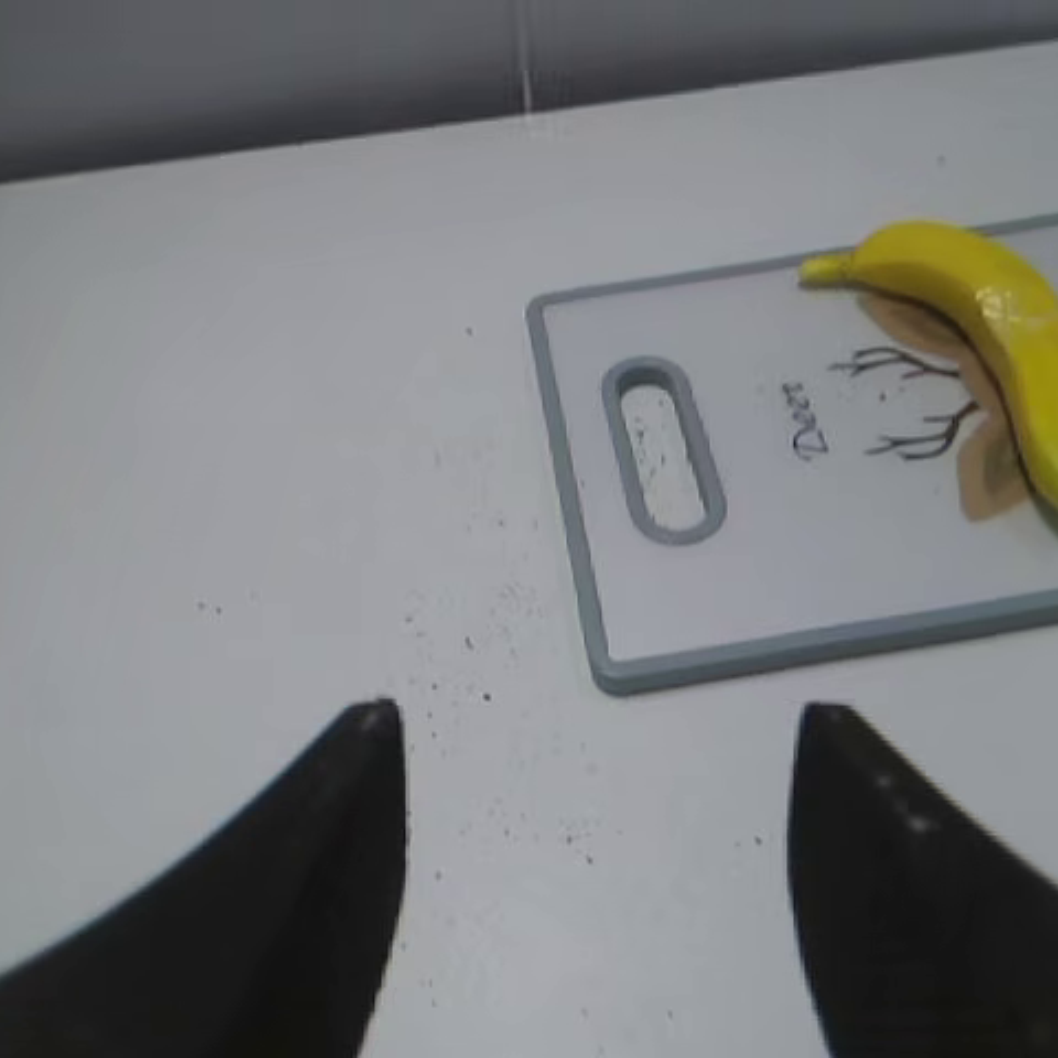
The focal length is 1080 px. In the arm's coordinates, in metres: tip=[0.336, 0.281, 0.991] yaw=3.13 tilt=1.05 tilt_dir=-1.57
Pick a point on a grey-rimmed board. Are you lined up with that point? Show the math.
Grey-rimmed board: at (902, 642)
Going straight down, the gripper lands: below the picture
Offset right in the picture ≈ 0.113 m
Offset up in the picture ≈ 0.165 m
Picture right, in the arm's axes = (cos(yaw), sin(yaw)) = (cos(3.13), sin(3.13)) = (-1.000, 0.012)
Picture up, in the arm's axes = (-sin(yaw), cos(yaw)) = (-0.012, -1.000)
Move = offset right × picture right + offset up × picture up = 0.113 × (-1.000, 0.012) + 0.165 × (-0.012, -1.000) = (-0.115, -0.164) m
New position = tip + move = (0.336, 0.281) + (-0.115, -0.164) = (0.221, 0.117) m
Length of the move = √((-0.115)² + (-0.164)²) = 0.200 m
Lined up (within 0.02 m)? 0.200 ≥ 0.02, so no
